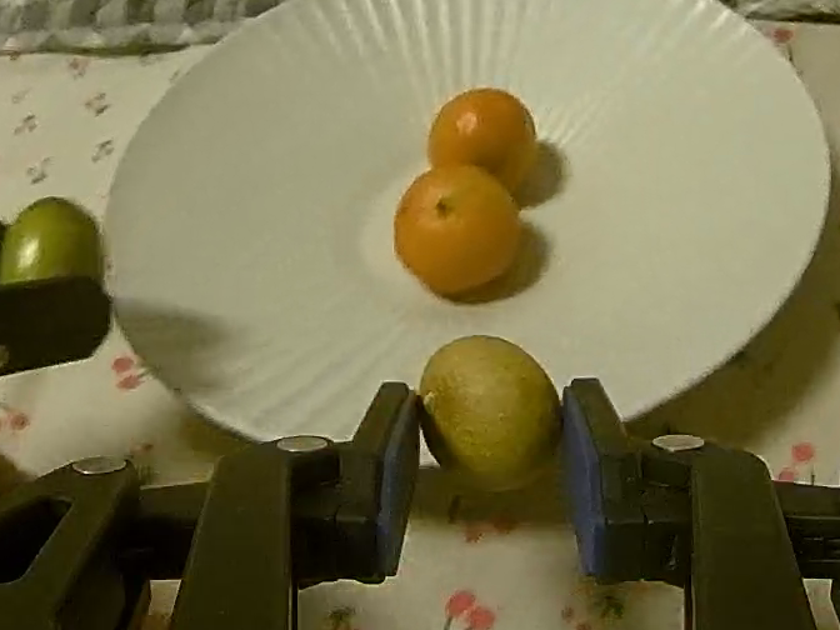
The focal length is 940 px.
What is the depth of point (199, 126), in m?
0.302
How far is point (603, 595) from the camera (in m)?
0.203
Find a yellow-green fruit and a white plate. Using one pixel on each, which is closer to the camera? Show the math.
Yellow-green fruit: pixel (490, 406), depth ≈ 13.4 cm
White plate: pixel (260, 288), depth ≈ 26.6 cm
Compare the depths: 13.4 < 26.6
Closer: yellow-green fruit
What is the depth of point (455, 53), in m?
0.334
